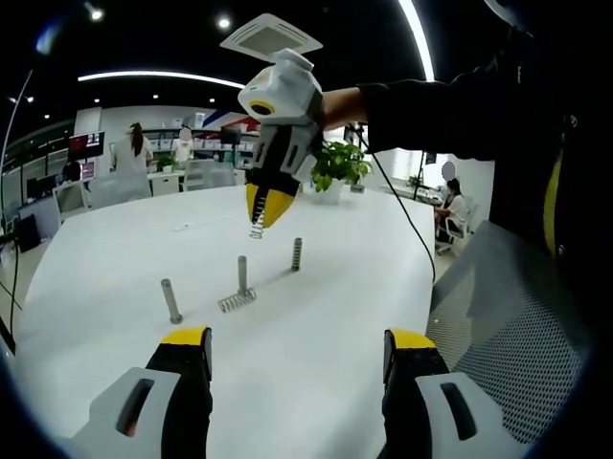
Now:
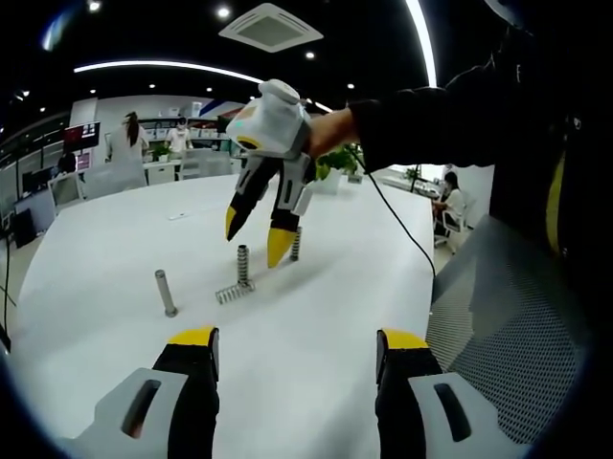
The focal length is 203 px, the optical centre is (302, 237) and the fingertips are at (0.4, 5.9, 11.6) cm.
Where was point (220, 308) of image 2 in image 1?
[223, 316]
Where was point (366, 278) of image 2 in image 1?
[369, 285]
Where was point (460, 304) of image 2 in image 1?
[458, 310]
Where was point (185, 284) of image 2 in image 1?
[189, 293]
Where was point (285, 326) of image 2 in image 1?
[286, 333]
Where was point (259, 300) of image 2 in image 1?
[261, 308]
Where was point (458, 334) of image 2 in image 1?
[457, 340]
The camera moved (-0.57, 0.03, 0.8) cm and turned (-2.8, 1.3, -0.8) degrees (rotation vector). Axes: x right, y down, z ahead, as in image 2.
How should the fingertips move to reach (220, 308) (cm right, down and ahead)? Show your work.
Same point in image 1: (223, 316)
Lens distortion: too large to triangulate
Depth ≈ 21.9 cm
Right of the camera ≈ -9.8 cm
Down from the camera ≈ 8.5 cm
From the fingertips = (right, down, depth) - fingertips = (-9.8, 8.5, 21.9) - (0.4, 5.9, 11.6) = (-10.2, 2.6, 10.3) cm
Between the fingers? no
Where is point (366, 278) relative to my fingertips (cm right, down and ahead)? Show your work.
Same point in image 1: (369, 285)
Lens distortion: small
With the camera's turn undone = (369, 285) rotated by (2.8, -1.3, 0.8) degrees = (363, 275)
Shift in x = 363 - 366 = -3 px, too small to triangulate
Depth ≈ 31.8 cm
Right of the camera ≈ 10.5 cm
Down from the camera ≈ 6.7 cm
From the fingertips = (right, down, depth) - fingertips = (10.5, 6.7, 31.8) - (0.4, 5.9, 11.6) = (10.1, 0.8, 20.2) cm
Between the fingers? no
